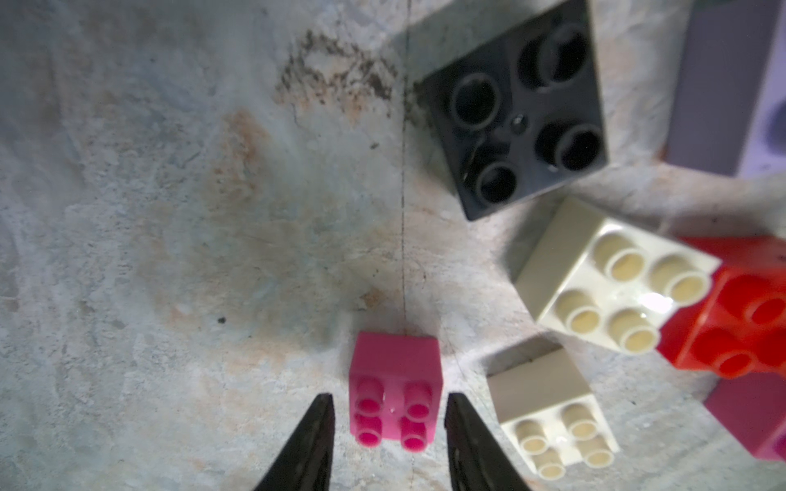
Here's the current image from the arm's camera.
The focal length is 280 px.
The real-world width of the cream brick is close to 32 mm.
